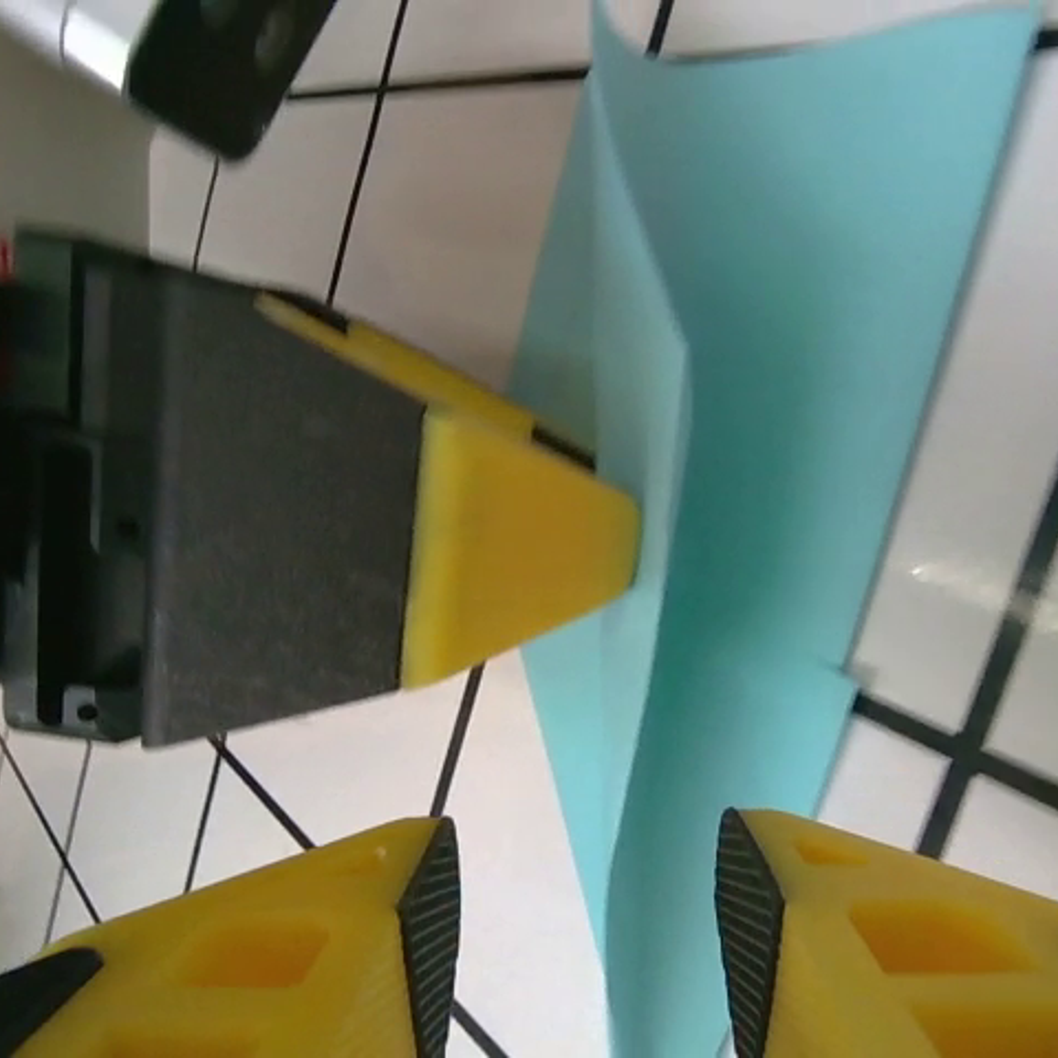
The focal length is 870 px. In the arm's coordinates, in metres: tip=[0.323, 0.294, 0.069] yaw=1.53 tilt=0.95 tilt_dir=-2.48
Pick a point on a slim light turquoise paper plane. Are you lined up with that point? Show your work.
Slim light turquoise paper plane: pixel (770, 214)
Where the gripper would land, going straight down: (836, 810)
Error right in the picture ≈ -0.001 m
Error up in the picture ≈ 0.101 m
Picture right, in the arm's axes = (cos(yaw), sin(yaw)) = (cos(1.53), sin(1.53)) = (0.041, 0.999)
Picture up, in the arm's axes = (-sin(yaw), cos(yaw)) = (-0.999, 0.041)
Move = error right × picture right + error up × picture up = -0.001 × (0.041, 0.999) + 0.101 × (-0.999, 0.041) = (-0.101, 0.003) m
New position = tip + move = (0.323, 0.294) + (-0.101, 0.003) = (0.222, 0.297) m
Length of the move = √((-0.101)² + 0.003²) = 0.101 m
Lined up (within 0.02 m)? 0.101 ≥ 0.02, so no
